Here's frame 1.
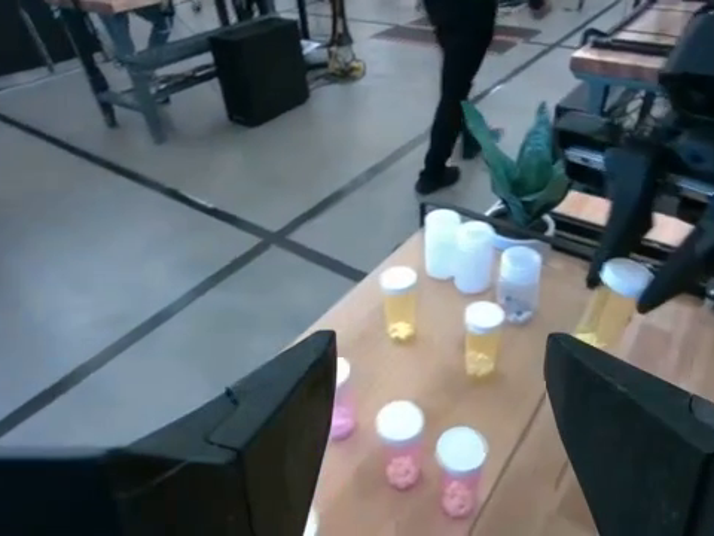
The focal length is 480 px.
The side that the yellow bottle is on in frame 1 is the right.
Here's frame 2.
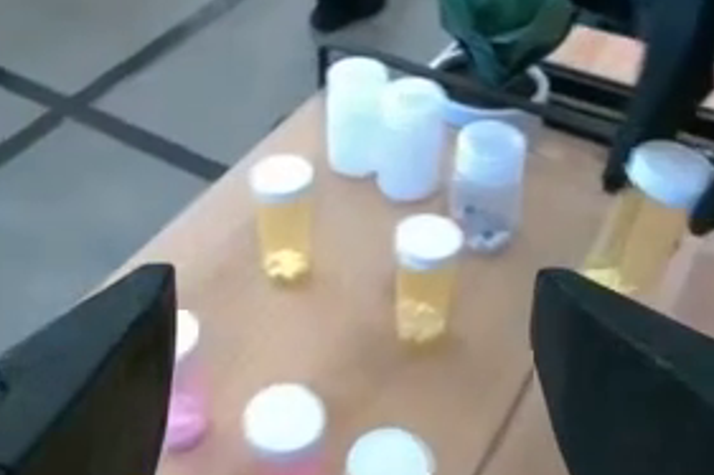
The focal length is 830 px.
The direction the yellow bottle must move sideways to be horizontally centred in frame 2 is left.
